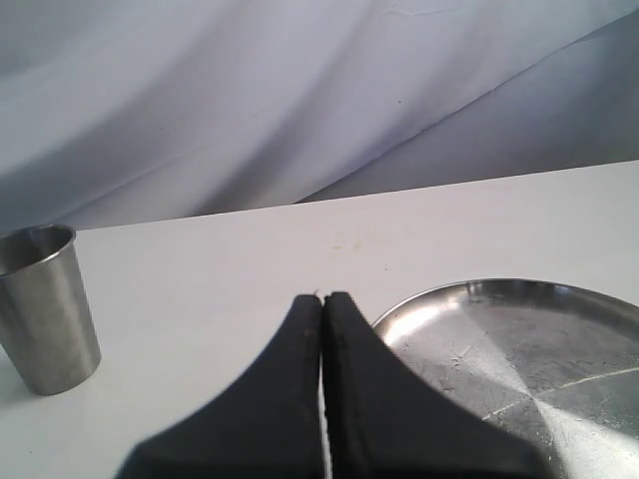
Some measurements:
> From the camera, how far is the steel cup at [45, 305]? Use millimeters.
360 millimeters
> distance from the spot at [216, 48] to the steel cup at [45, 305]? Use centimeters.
49.8 centimeters
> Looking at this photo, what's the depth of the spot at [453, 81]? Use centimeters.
84.2 centimeters
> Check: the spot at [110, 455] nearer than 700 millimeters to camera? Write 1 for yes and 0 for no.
1
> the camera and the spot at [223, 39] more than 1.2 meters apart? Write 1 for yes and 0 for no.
0
